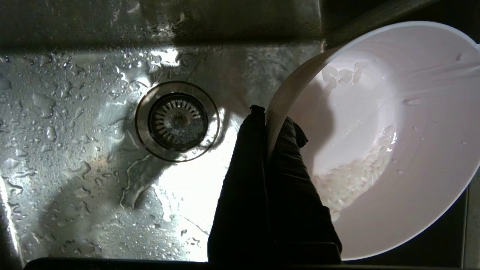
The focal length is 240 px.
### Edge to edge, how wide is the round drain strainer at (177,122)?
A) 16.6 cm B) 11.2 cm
B

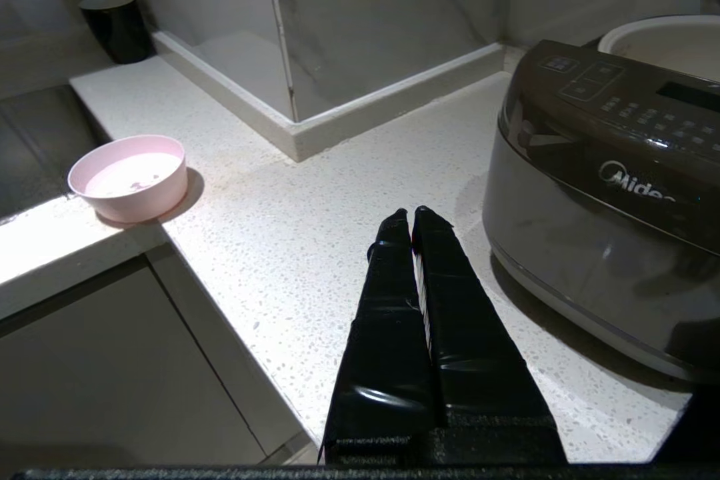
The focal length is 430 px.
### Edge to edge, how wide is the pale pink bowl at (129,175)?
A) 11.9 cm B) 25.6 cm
A

